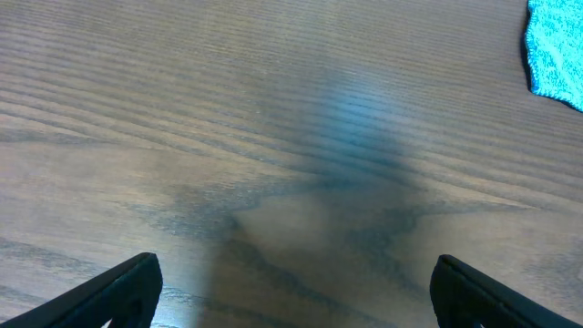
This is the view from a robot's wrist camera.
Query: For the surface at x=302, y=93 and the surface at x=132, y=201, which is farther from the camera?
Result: The surface at x=302, y=93
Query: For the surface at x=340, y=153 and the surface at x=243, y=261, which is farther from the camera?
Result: The surface at x=340, y=153
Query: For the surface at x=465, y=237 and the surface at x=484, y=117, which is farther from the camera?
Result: The surface at x=484, y=117
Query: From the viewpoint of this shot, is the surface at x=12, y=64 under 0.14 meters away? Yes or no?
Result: No
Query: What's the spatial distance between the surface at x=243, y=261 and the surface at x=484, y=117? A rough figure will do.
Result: 0.18 meters
